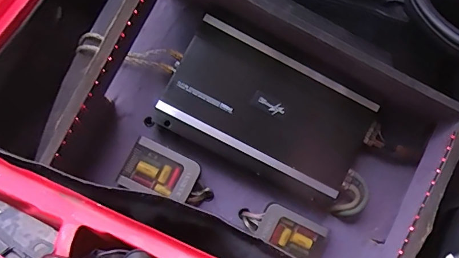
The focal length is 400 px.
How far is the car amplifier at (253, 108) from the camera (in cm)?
72.1
